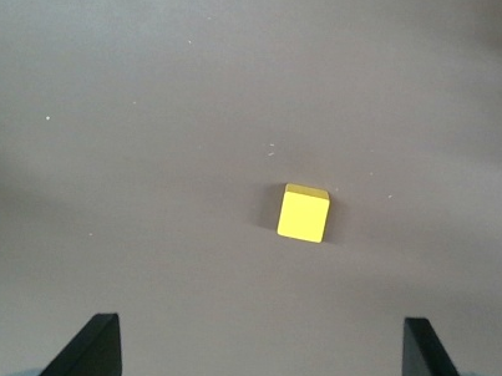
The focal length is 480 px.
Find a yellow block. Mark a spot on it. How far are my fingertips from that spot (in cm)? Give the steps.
Where the fingertips would meet: at (266, 329), depth ~ 16.4 cm
Yellow block: at (304, 207), depth ~ 52.1 cm
Forward = object depth - fingertip depth = 52.1 - 16.4 = 35.7 cm
Right of the fingertips ~ 1.7 cm
Down from the fingertips ~ -0.2 cm
Straight-line distance = sqrt(forward**2 + right**2 + down**2) = sqrt(35.7**2 + 1.7**2 + (-0.2)**2) = 35.7 cm
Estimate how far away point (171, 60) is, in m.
0.549
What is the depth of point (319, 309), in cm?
58.7
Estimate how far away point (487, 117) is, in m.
0.549
